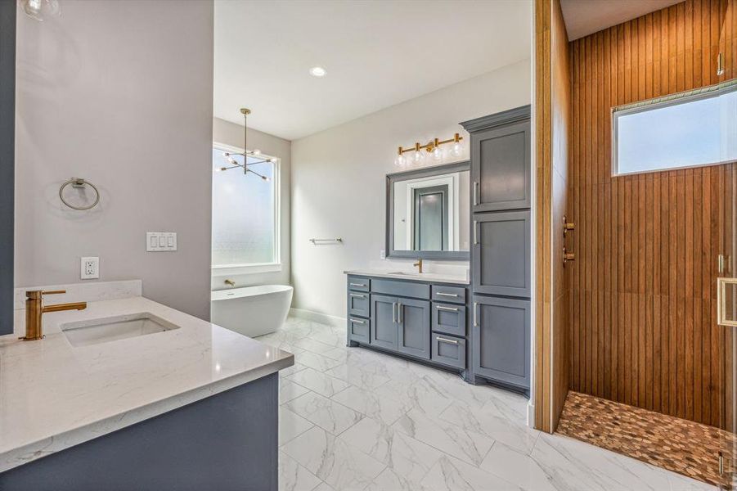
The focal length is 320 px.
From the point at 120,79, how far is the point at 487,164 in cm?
248

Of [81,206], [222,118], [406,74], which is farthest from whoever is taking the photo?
[222,118]

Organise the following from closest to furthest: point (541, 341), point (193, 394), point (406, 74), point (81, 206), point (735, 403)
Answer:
point (193, 394) < point (735, 403) < point (81, 206) < point (541, 341) < point (406, 74)

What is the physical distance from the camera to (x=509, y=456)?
1.77m

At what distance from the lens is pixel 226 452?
2.59 feet

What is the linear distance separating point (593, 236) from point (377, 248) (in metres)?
2.27

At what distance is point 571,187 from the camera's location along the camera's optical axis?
2617mm

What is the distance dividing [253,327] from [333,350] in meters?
1.12

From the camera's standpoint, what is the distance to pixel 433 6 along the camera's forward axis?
2344mm

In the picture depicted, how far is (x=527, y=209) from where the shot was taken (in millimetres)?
2426

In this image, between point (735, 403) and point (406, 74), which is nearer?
point (735, 403)

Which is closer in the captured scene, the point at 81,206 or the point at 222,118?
the point at 81,206

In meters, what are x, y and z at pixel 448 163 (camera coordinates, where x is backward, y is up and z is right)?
(-3.45, 0.88, 0.86)

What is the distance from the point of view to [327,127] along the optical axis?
15.2ft

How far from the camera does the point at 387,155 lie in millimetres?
4008

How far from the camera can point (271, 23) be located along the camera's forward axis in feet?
8.30

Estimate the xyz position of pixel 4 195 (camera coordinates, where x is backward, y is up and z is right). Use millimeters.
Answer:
(-1202, 187, -1356)

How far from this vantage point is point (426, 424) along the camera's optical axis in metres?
2.09

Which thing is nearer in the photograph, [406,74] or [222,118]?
[406,74]

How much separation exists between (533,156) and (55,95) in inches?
101

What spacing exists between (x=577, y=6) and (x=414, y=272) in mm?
2624

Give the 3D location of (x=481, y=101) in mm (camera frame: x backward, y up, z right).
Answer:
(-3252, 1454, 1137)

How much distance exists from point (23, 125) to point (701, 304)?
3.92 m
